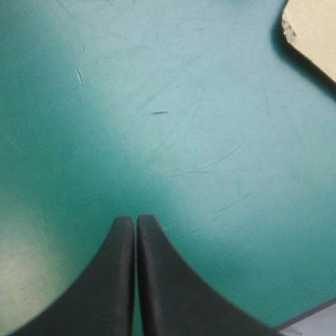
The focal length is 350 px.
<question>What is the lateral distance, with direction, from the gripper tips to the box at (323,36)?</question>
<answer>Right by 0.105 m</answer>
<question>What's the approach-axis offset to the box at (323,36) from the fingertips?</question>
<answer>Around 0.100 m</answer>
<question>In the picture from the camera on the wrist, what's the up/down difference between the box at (323,36) and the gripper's direction line?</question>
<answer>Up by 0.063 m</answer>
